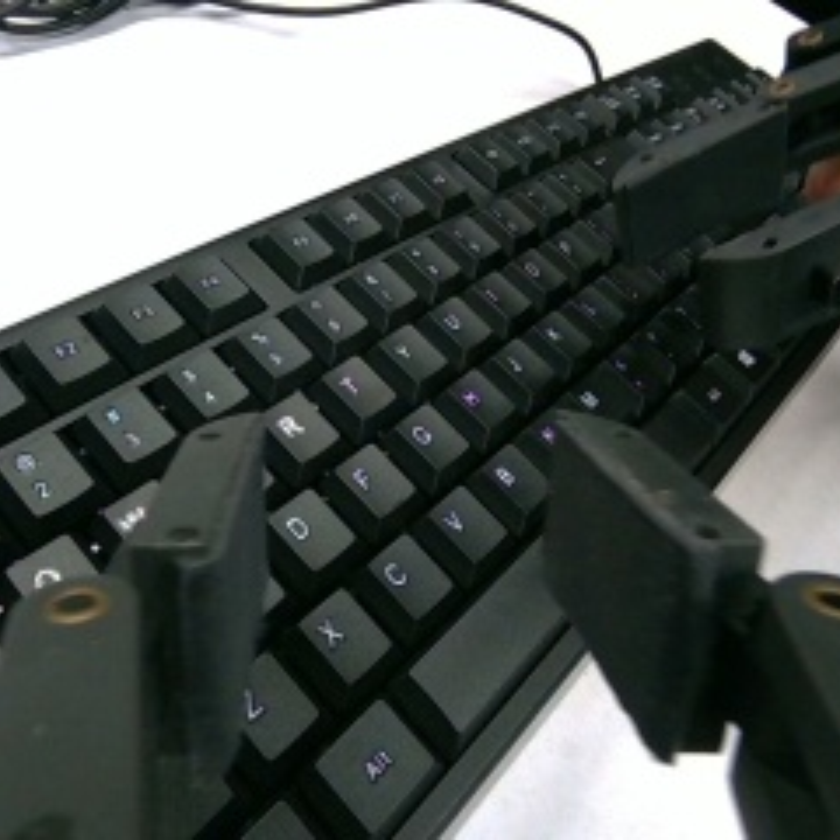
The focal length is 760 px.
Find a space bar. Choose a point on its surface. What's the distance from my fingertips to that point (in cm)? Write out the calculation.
Where the fingertips would meet: at (411, 471), depth ≈ 11.4 cm
Space bar: at (463, 680), depth ≈ 14.2 cm
Ahead = object depth - fingertip depth = 14.2 - 11.4 = 2.8 cm
Right of the fingertips ≈ 1.2 cm
Down from the fingertips ≈ 4.1 cm
Distance = √(ahead² + right² + down²) = √(2.8² + 1.2² + 4.1²) = 5.1 cm
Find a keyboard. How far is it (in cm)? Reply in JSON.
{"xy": [421, 313], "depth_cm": 19.7}
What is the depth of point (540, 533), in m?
0.169
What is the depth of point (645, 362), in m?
0.208
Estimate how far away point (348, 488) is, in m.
0.156
